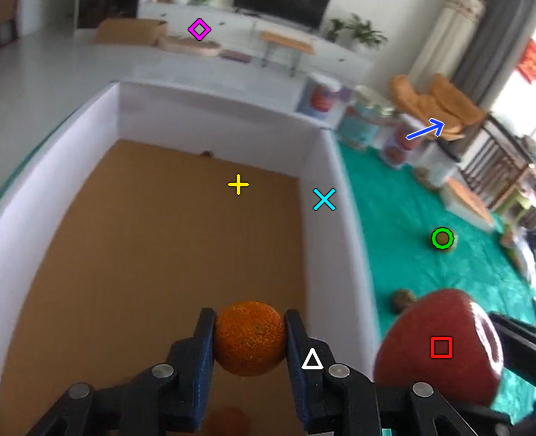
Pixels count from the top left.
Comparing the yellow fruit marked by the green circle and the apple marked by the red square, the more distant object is the yellow fruit.
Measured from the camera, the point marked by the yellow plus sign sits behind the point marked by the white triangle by 29.8 centimetres.
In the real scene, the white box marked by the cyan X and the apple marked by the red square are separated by 23.8 centimetres, point to point.
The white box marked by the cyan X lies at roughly 31.8 centimetres from the camera.
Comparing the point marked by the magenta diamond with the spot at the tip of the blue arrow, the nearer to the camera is the spot at the tip of the blue arrow.
